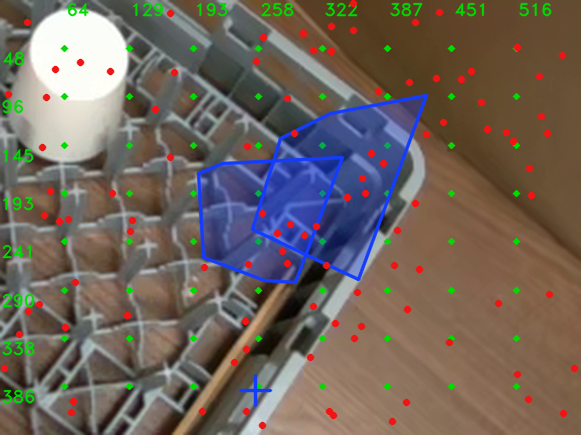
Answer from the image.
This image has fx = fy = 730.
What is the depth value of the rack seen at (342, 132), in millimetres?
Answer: 514 millimetres
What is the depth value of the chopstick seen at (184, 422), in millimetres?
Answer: 467 millimetres
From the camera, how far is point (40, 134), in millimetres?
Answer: 447 millimetres
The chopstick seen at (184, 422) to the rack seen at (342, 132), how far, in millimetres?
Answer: 223 millimetres
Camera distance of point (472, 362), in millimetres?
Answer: 588 millimetres
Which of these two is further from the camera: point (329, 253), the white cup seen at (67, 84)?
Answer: point (329, 253)
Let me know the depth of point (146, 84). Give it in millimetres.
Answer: 530 millimetres
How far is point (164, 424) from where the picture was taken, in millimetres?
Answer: 469 millimetres
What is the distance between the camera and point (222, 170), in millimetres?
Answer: 541 millimetres
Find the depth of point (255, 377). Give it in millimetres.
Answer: 443 millimetres
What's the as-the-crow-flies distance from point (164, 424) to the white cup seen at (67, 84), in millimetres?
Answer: 228 millimetres
